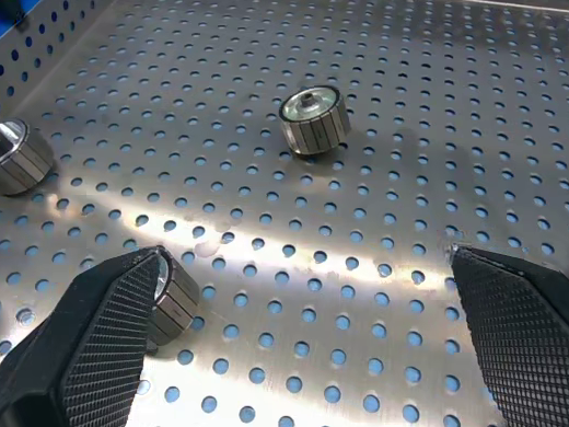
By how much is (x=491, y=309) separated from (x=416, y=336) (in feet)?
0.373

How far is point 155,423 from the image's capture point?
16.8 centimetres

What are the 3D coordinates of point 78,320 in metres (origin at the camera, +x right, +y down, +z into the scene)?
(-0.032, 0.017, 0.066)

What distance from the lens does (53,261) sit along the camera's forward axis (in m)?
0.211

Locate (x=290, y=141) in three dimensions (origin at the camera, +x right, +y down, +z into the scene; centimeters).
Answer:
(0.3, -4.2, 25.3)

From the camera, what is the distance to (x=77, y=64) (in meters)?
0.311

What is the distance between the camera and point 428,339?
0.636 feet

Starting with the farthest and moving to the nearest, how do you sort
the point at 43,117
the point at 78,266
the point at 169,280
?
the point at 43,117 > the point at 78,266 > the point at 169,280

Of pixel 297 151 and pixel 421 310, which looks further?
pixel 297 151

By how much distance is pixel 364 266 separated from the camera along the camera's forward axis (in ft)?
0.708

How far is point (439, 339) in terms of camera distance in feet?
0.637

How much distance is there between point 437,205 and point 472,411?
106 millimetres

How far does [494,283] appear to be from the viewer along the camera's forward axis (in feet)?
0.290

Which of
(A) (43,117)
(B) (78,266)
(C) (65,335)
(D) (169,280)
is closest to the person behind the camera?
(C) (65,335)

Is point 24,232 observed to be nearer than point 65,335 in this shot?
No

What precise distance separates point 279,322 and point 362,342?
3.8cm

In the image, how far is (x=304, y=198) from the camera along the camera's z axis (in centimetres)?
24.1

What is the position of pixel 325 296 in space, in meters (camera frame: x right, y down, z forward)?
(0.019, 0.039, 0.205)

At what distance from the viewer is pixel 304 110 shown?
244 mm

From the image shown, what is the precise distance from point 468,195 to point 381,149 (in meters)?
0.056

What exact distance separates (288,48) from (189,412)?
263 millimetres

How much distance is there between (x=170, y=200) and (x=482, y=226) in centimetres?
16.9

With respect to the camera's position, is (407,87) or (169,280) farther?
(407,87)
